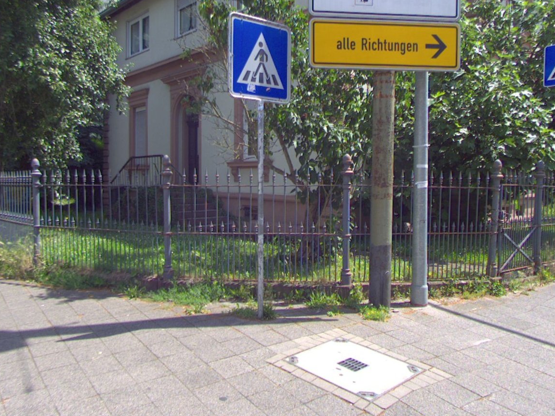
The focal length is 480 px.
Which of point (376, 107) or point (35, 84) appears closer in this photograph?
point (376, 107)

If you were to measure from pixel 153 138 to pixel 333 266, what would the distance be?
34.1 ft

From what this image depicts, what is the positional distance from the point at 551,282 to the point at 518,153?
3.90 metres

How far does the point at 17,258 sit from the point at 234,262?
3.10 metres

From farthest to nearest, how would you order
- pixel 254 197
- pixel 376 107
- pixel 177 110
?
1. pixel 177 110
2. pixel 254 197
3. pixel 376 107

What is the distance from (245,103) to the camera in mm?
7406

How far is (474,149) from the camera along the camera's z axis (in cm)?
919

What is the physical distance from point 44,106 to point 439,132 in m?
7.84

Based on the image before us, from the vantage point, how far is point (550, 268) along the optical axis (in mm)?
7292

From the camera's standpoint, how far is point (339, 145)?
20.8 feet

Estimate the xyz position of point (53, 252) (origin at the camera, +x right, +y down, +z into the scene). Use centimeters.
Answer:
(-321, 61, 665)

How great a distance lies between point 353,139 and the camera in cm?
737

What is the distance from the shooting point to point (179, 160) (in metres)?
15.0

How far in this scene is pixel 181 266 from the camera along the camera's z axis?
20.4 ft

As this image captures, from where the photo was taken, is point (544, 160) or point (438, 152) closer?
point (544, 160)

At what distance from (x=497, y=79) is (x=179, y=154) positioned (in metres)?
9.09

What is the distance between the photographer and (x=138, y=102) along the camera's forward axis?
53.6 feet

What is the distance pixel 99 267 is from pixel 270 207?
5907 millimetres

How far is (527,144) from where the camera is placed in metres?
8.96

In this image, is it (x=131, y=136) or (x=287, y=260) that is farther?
(x=131, y=136)

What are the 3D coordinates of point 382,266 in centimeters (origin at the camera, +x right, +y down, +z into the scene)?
(143, 78, 671)

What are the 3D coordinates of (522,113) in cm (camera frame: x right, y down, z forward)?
(439, -163, 891)

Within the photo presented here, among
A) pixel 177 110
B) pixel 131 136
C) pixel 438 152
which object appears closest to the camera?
pixel 438 152
